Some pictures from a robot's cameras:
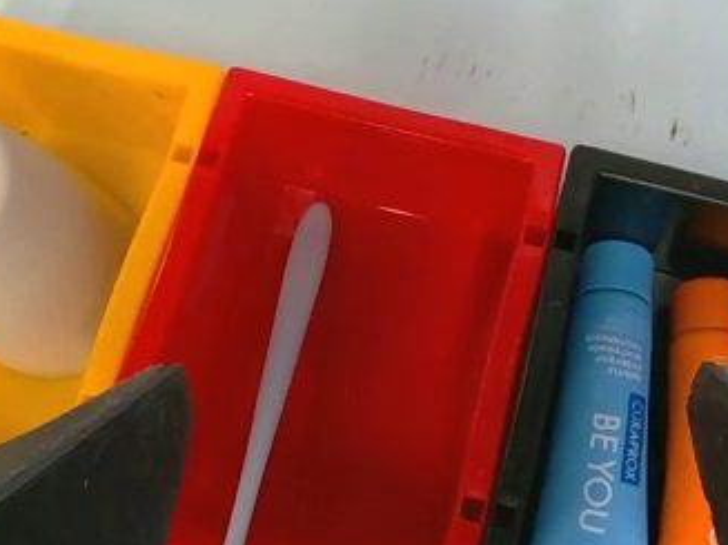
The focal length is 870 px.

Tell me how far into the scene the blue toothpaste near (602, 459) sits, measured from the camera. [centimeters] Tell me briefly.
Depth: 29.2 centimetres.
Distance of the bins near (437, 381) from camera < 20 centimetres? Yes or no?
No
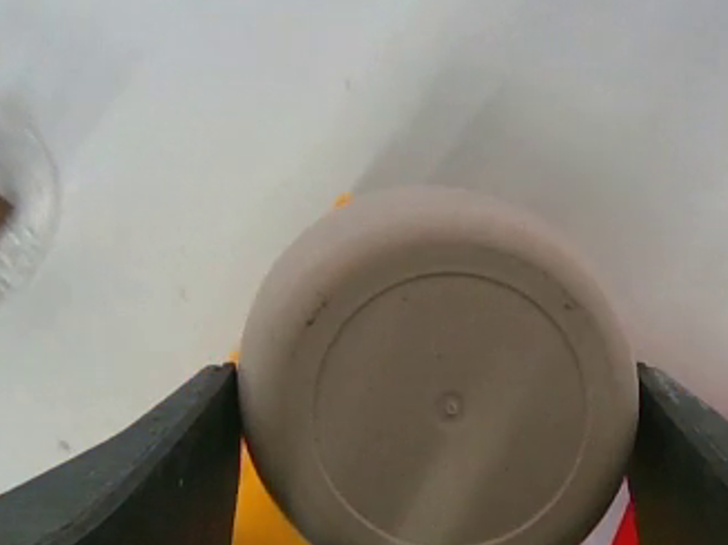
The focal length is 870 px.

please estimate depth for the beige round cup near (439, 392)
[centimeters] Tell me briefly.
I'd estimate 11.5 centimetres.
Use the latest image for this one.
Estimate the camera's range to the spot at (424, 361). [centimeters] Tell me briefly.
I'd say 11.5 centimetres.
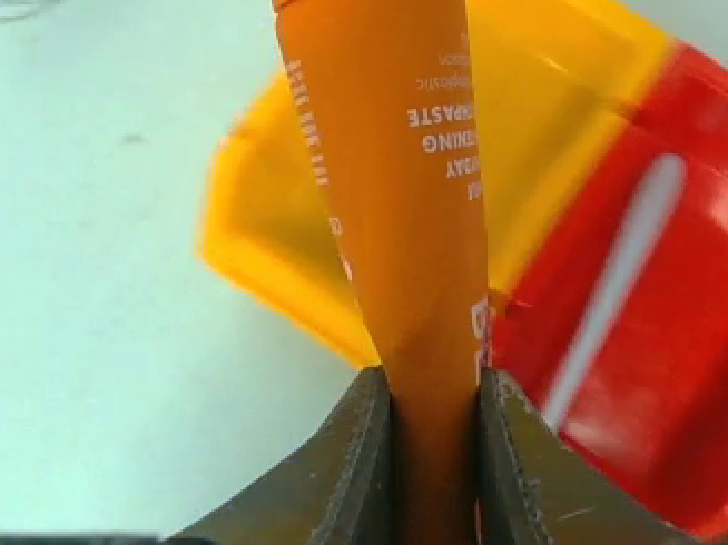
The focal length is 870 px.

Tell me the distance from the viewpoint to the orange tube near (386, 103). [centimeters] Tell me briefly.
Maybe 12.1 centimetres.
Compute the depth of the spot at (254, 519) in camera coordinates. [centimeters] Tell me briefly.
Looks like 8.3 centimetres.
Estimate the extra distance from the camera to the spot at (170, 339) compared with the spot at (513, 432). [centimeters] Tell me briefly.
31.1 centimetres more distance.
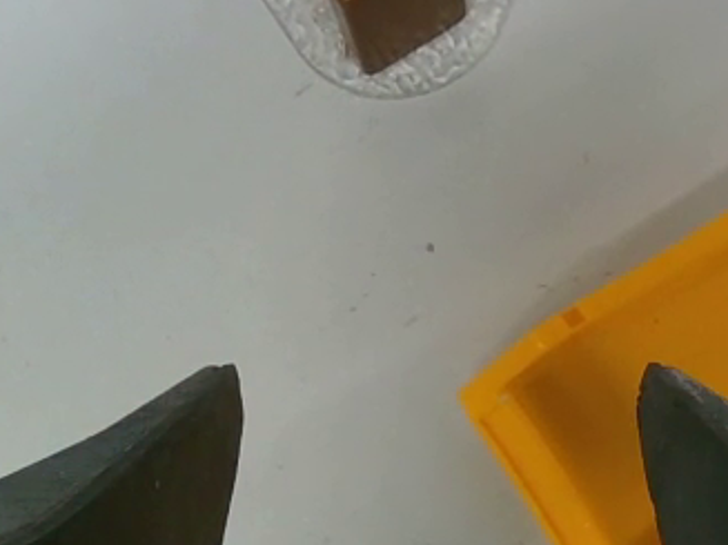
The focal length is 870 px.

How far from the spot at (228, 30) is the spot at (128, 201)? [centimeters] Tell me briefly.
I get 10.2 centimetres.
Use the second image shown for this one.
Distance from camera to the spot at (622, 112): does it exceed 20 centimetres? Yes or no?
Yes
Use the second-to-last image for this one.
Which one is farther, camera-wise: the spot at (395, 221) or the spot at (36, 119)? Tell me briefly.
The spot at (36, 119) lies farther out.
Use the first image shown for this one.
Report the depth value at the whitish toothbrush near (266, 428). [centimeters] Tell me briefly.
It's about 31.0 centimetres away.
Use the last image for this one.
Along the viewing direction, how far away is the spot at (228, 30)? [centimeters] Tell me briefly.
It's roughly 45.9 centimetres from the lens.
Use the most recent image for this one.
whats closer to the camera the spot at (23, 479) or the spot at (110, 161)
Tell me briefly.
The spot at (23, 479) is the nearer one.
